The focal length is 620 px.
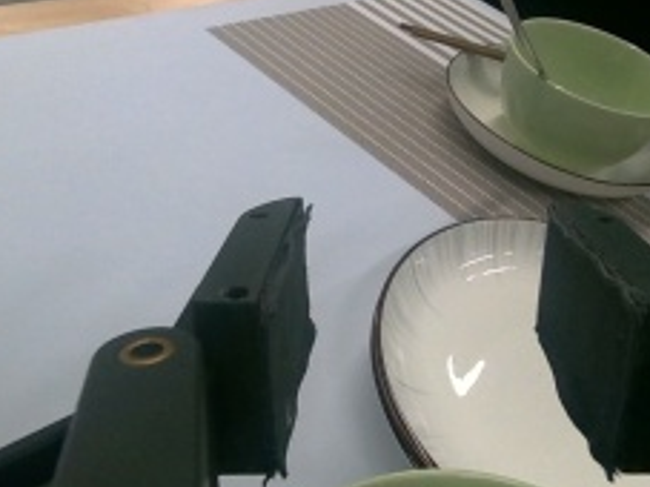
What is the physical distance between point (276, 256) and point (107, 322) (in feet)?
0.679

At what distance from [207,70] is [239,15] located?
95 millimetres

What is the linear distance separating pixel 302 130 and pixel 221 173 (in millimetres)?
72

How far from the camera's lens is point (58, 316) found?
0.272 m

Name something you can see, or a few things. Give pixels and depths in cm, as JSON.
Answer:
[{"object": "empty white plate", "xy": [468, 333], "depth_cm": 28.5}]

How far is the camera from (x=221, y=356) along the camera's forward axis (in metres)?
0.080

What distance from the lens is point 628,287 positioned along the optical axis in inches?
3.00

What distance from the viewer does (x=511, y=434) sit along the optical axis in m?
0.250

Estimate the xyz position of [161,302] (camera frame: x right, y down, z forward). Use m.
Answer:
(-0.072, 0.027, 0.287)

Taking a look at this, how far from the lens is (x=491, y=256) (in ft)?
1.011

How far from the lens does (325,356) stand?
10.97 inches

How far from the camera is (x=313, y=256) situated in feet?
1.063

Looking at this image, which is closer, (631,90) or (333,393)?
(333,393)

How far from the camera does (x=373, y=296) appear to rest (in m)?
0.311

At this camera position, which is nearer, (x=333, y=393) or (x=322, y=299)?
(x=333, y=393)

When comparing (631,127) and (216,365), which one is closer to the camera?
(216,365)

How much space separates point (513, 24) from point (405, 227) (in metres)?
0.156

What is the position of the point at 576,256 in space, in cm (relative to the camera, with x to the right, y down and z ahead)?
(3.8, 0.2, 9.0)
